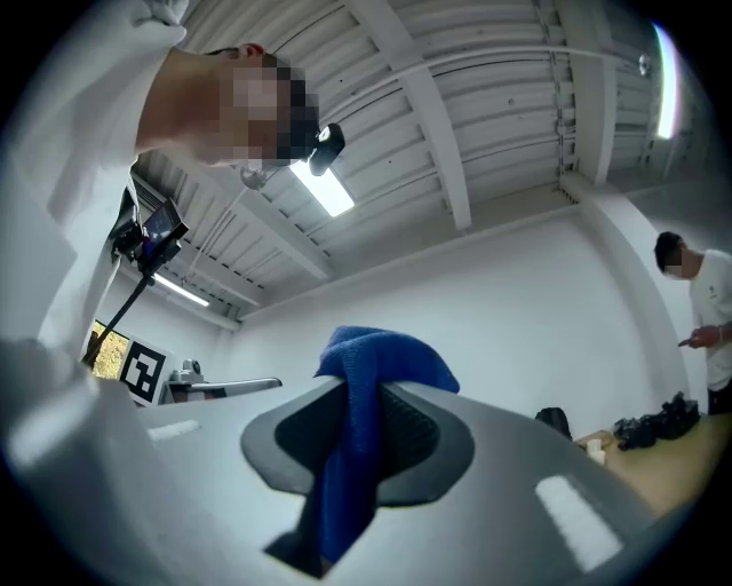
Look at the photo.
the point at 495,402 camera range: 0.999 m.
